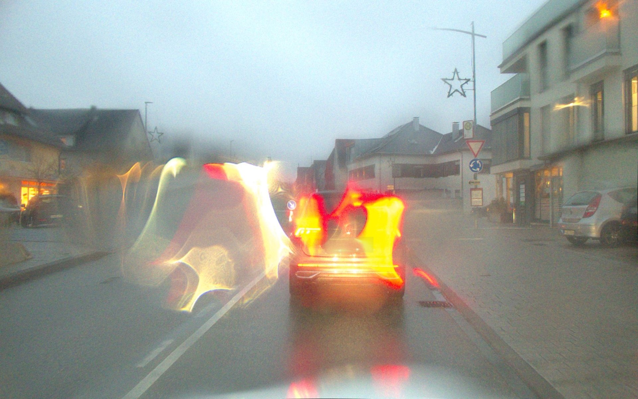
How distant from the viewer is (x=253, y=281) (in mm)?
9830

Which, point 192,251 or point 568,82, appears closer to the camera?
point 192,251

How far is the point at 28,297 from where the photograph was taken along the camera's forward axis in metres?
8.06

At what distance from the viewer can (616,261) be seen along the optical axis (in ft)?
35.5

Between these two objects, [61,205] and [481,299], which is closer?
[481,299]

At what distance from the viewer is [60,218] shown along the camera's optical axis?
2372 centimetres

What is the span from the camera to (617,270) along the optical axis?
9720 millimetres

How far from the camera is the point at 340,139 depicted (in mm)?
7636

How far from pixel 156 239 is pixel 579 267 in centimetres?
1312

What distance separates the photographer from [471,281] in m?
9.69

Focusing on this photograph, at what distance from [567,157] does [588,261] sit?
38.8 ft

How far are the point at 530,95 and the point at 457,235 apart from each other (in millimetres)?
13461

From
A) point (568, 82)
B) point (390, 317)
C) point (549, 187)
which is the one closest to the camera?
point (390, 317)

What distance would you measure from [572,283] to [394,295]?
332 cm

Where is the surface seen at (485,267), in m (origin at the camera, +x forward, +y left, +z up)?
(11.54, -3.48, -1.45)

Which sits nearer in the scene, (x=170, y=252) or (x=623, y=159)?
(x=170, y=252)

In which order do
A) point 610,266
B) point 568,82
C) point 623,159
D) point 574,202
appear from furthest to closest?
1. point 568,82
2. point 623,159
3. point 574,202
4. point 610,266

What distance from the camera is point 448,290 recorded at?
9.03 metres

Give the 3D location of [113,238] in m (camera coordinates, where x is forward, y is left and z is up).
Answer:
(17.39, 6.85, -1.30)

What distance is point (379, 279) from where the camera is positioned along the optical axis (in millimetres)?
7588

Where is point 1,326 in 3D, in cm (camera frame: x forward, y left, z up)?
(634, 381, -146)

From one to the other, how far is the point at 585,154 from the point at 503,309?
15094mm

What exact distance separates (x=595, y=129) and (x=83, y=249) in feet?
66.5
